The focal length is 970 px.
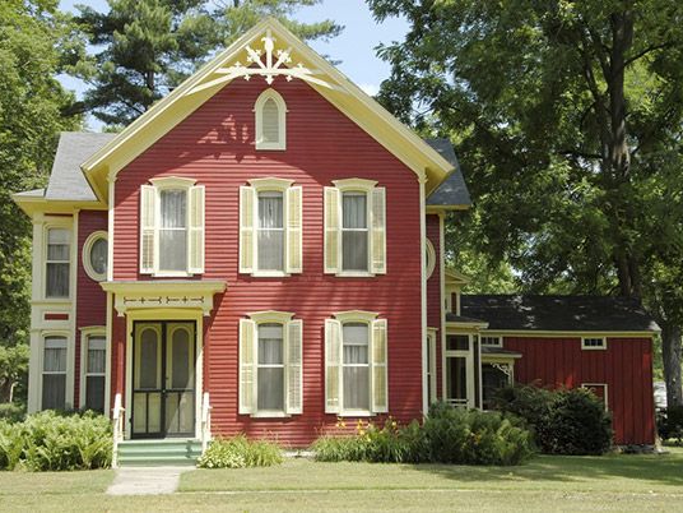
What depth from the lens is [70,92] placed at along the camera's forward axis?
137ft

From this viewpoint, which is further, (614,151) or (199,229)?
(614,151)

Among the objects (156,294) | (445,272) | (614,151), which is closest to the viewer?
(156,294)

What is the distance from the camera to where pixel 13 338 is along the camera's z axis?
49.0m

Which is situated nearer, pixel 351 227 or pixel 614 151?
pixel 351 227

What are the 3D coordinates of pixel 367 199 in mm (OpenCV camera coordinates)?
(600, -1304, 22350)

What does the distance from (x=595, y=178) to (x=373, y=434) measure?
13.9 meters

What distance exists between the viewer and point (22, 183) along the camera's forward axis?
107 ft

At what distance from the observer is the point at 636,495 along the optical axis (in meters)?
15.6

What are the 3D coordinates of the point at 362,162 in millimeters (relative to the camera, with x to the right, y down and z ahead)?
(484, -2157, 22380)

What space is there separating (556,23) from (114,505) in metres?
20.9

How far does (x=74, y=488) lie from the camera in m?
15.9

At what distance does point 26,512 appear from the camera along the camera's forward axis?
44.4ft

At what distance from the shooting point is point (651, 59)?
3231cm

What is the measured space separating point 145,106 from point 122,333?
1000 inches

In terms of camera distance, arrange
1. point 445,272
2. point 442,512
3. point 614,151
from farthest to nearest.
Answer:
point 614,151 → point 445,272 → point 442,512

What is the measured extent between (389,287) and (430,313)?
8.20 ft

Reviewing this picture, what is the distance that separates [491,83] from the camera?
29152mm

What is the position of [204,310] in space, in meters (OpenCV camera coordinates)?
(-2.93, 1.16, 20.79)

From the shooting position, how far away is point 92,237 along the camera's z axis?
24209 millimetres

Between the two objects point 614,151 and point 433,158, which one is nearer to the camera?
point 433,158

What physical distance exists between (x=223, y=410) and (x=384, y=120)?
741 cm

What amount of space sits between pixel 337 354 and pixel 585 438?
23.6 feet
